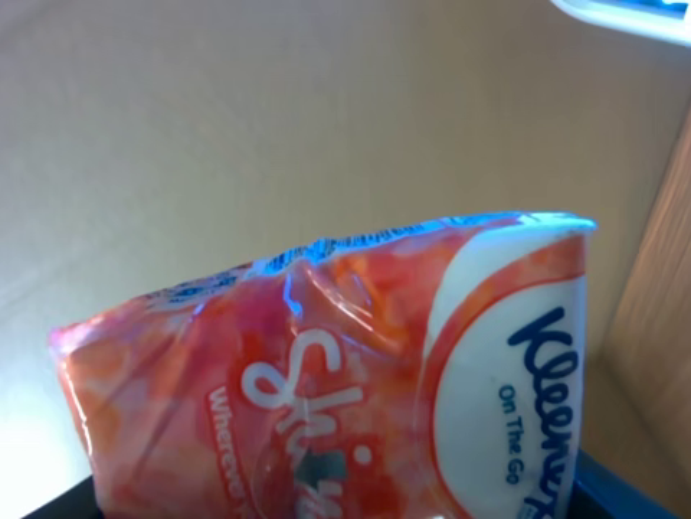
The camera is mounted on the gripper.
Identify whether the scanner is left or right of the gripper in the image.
right
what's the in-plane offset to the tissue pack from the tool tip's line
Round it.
left 0.00 metres, then up 0.03 metres
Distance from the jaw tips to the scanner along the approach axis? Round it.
0.06 metres
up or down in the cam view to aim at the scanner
up
